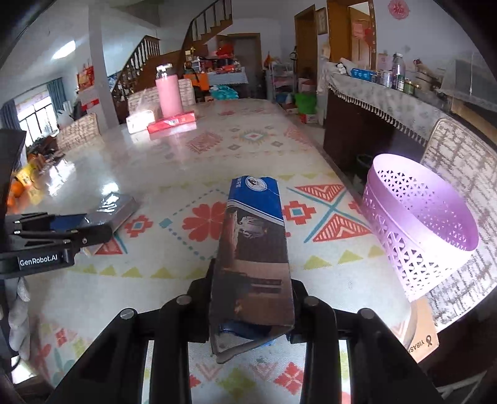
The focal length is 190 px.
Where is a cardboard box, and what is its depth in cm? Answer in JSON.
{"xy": [252, 298], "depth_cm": 7.0}
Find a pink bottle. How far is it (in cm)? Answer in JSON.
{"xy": [168, 89], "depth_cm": 43.8}
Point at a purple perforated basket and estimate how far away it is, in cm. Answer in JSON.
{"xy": [408, 211], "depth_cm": 13.5}
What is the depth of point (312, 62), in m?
2.429
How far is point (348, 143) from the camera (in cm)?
129.0
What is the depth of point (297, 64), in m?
2.845
